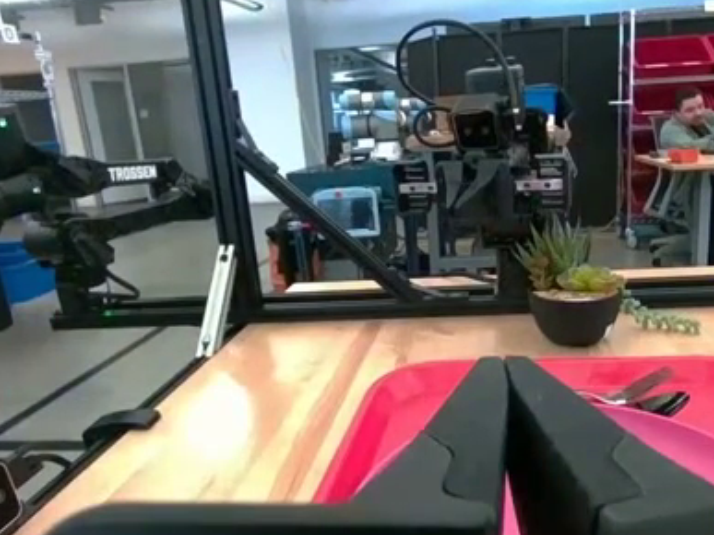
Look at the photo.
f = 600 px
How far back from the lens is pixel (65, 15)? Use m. 5.053
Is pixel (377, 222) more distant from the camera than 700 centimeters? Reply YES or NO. NO
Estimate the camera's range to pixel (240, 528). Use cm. 3.6
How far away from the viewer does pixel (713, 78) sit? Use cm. 410.5
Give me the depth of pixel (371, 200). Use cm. 275.9
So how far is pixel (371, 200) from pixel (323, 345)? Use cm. 210.0
